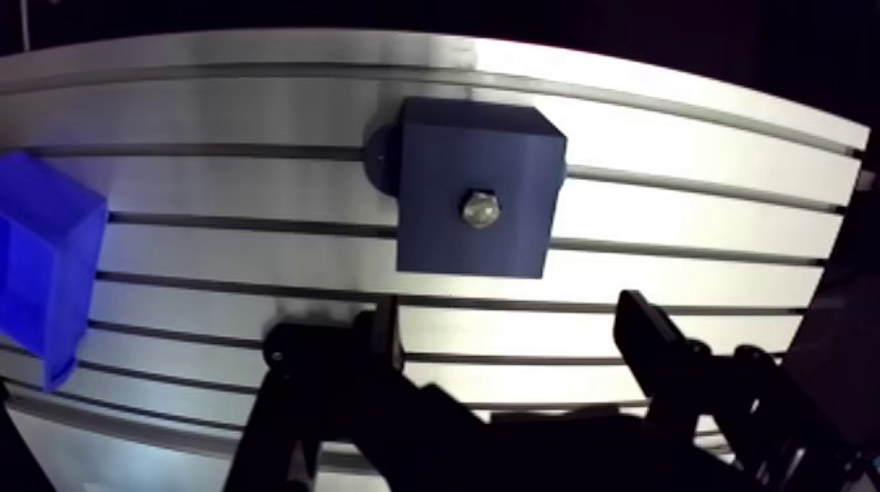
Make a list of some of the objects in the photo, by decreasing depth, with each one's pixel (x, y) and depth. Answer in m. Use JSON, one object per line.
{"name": "blue plastic bin", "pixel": [51, 225], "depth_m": 0.246}
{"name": "silver hex bolt", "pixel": [481, 210], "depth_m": 0.227}
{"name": "dark blue block", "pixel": [451, 149], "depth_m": 0.219}

